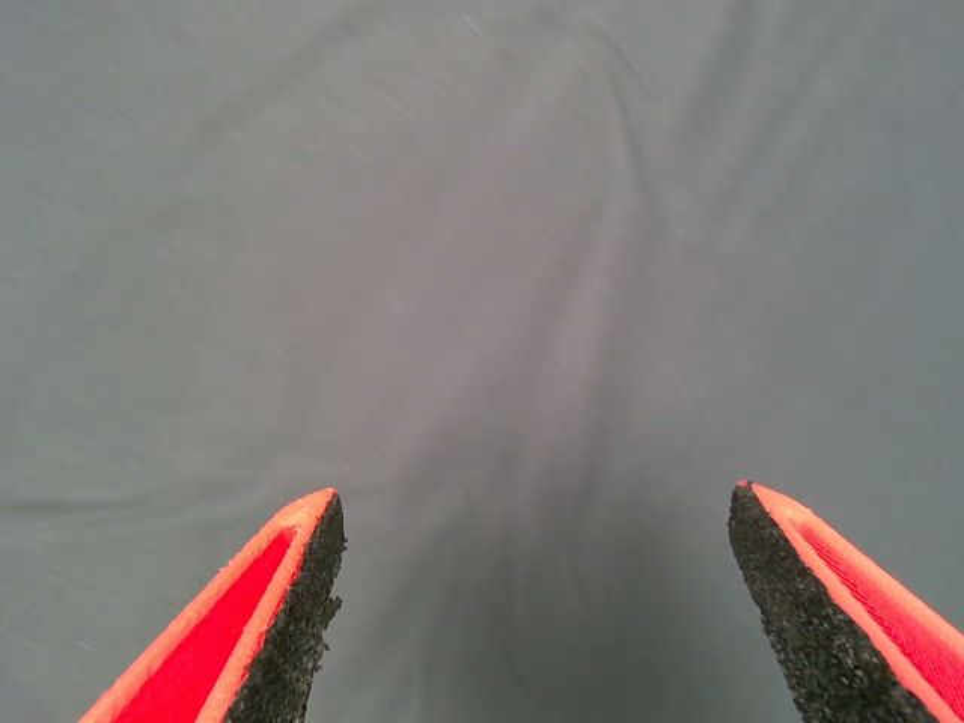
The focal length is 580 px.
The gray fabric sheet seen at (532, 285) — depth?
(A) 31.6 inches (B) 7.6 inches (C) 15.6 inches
(B)
